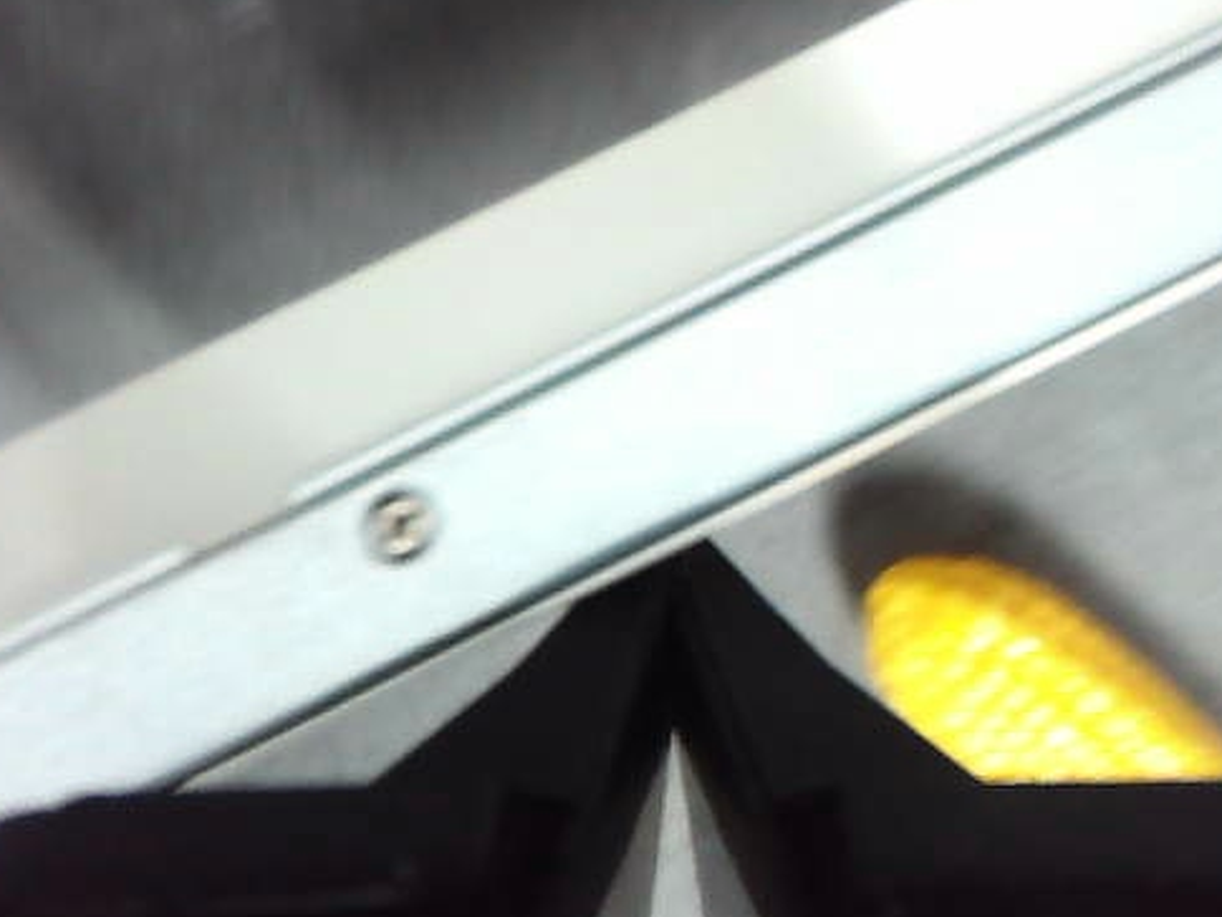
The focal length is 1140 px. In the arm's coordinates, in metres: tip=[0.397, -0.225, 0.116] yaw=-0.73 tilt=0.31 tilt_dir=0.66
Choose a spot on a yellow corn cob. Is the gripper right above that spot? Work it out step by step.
Yellow corn cob: pixel (996, 668)
Spot straight below the gripper: (648, 454)
Error right in the picture ~ 0.058 m
Error up in the picture ~ -0.033 m
Picture right, in the arm's axes = (cos(yaw), sin(yaw)) = (cos(-0.73), sin(-0.73)) = (0.745, -0.667)
Picture up, in the arm's axes = (-sin(yaw), cos(yaw)) = (0.667, 0.745)
Move = error right * picture right + error up * picture up = 0.058 * (0.745, -0.667) + (-0.033) * (0.667, 0.745) = (0.021, -0.063) m
Goal = tip + move = (0.397, -0.225) + (0.021, -0.063) = (0.418, -0.288) m
Length of the move = sqrt(0.021**2 + (-0.063)**2) = 0.066 m
Lined up (within 0.02 m)? 0.066 >= 0.02, so no
